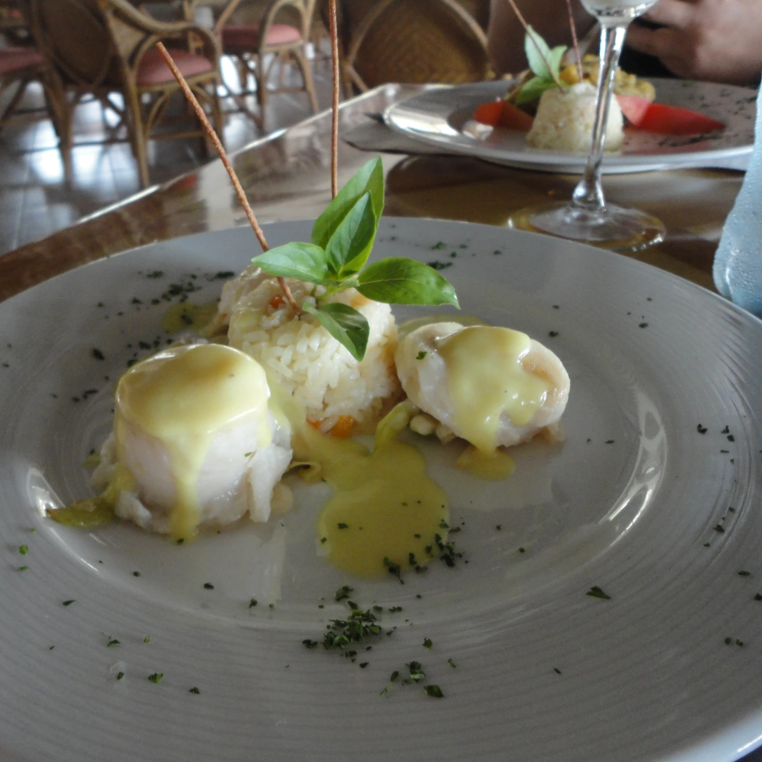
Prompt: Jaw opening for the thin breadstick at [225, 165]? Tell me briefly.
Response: It's about 0.3 centimeters across.

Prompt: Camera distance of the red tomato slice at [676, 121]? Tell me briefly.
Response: It's about 71.1 centimeters away.

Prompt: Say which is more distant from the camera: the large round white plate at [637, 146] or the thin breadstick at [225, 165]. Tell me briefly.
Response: The large round white plate, it's more distant.

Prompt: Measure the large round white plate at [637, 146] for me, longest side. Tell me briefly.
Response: Around 27.6 centimeters, longest side.

